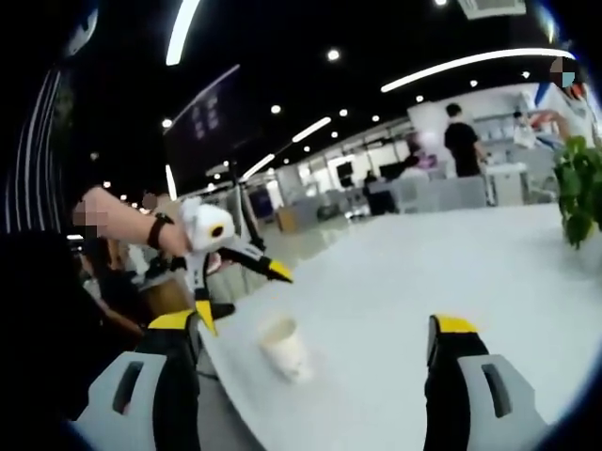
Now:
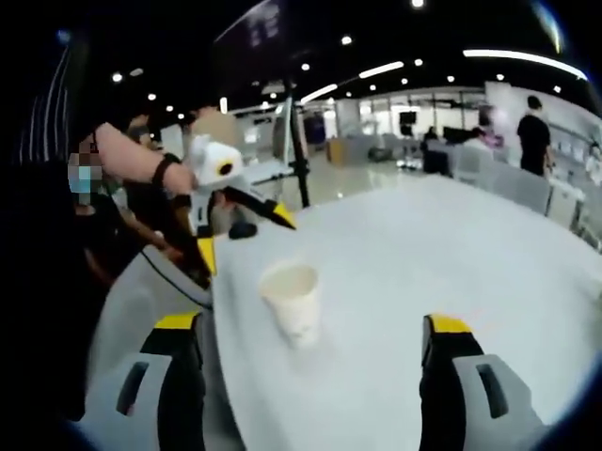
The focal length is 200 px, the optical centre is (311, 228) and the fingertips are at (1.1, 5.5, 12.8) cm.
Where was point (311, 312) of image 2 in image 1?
[298, 349]
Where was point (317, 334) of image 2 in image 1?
[310, 369]
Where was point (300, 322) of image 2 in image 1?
[293, 360]
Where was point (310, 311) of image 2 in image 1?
[296, 348]
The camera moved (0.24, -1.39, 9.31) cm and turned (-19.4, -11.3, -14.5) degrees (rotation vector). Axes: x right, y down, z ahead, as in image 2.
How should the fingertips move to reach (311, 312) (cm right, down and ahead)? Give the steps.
Same point in image 1: (298, 349)
Lens distortion: too large to triangulate
Depth by eye ≈ 21.2 cm
Right of the camera ≈ 0.0 cm
Down from the camera ≈ 9.4 cm
Offset = (right, down, depth) - fingertips = (0.0, 9.4, 21.2) - (1.1, 5.5, 12.8) = (-1.1, 3.9, 8.4) cm
Between the fingers? no
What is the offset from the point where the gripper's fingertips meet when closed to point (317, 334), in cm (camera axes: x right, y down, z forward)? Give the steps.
Same point in image 1: (310, 369)
Lens distortion: too large to triangulate
Depth by eye ≈ 24.4 cm
Right of the camera ≈ 0.8 cm
Down from the camera ≈ 14.2 cm
Offset = (right, down, depth) - fingertips = (0.8, 14.2, 24.4) - (1.1, 5.5, 12.8) = (-0.3, 8.7, 11.6) cm
Between the fingers? no
